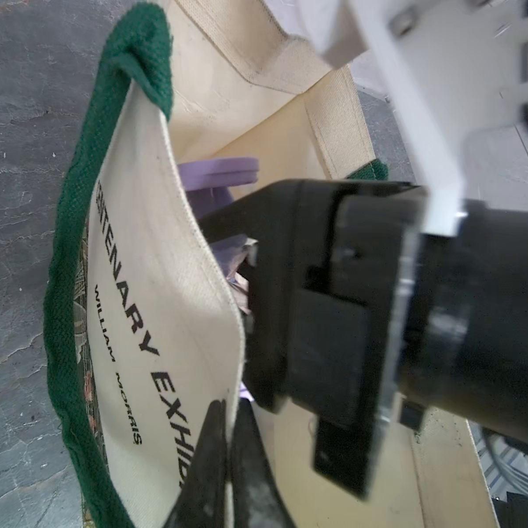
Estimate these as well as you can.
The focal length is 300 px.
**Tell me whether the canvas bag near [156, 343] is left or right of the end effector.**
left

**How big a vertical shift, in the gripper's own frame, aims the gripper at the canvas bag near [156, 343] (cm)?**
up by 1.6 centimetres

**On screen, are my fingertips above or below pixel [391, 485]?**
above

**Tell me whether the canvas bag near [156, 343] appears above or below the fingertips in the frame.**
above

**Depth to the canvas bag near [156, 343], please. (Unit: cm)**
10.2 centimetres

